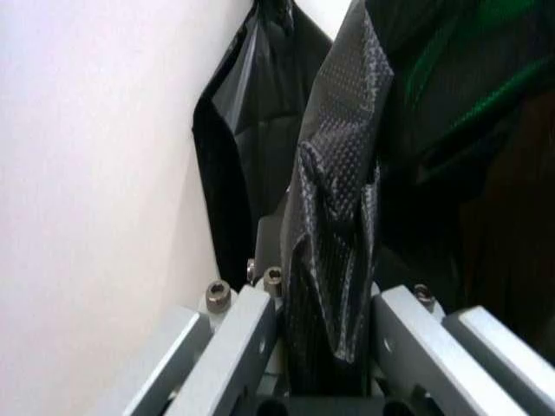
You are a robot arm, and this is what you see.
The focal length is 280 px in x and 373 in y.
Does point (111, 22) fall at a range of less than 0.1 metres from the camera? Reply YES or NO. NO
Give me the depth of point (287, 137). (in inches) About 16.1 inches from the camera.
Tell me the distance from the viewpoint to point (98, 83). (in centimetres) It's roughly 27.0 centimetres from the lens.
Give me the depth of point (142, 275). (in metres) That's 0.305 metres.
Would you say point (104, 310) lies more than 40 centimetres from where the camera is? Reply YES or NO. NO
